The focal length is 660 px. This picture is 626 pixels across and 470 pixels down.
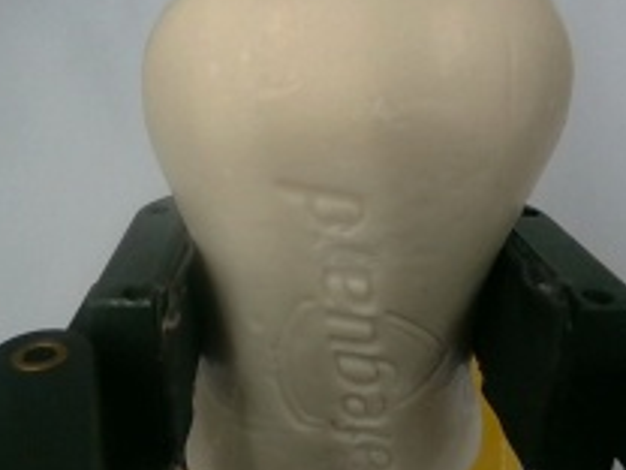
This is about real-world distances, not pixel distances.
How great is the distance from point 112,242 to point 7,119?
5.9cm

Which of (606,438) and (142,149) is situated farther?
(142,149)

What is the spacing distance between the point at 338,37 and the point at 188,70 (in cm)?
1.5

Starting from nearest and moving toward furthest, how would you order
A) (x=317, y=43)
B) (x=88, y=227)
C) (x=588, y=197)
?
(x=317, y=43), (x=88, y=227), (x=588, y=197)

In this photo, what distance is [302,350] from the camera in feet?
0.241

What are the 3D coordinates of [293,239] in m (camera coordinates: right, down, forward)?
(-0.002, 0.000, 0.066)

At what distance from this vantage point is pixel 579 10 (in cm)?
25.7

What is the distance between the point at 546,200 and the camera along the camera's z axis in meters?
0.240

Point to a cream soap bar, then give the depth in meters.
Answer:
[356, 230], 0.066 meters

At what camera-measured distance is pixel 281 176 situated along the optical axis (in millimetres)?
62

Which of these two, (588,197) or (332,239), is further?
(588,197)

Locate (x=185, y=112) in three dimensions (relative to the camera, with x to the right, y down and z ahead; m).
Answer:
(-0.013, -0.012, 0.063)

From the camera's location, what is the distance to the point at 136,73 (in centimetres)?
23.1

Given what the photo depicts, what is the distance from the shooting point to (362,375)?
0.248 feet

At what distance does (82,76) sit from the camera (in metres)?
0.228

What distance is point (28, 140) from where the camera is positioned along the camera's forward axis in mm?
222

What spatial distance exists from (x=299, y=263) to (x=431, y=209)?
0.047ft

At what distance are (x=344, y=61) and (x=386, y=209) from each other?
15mm
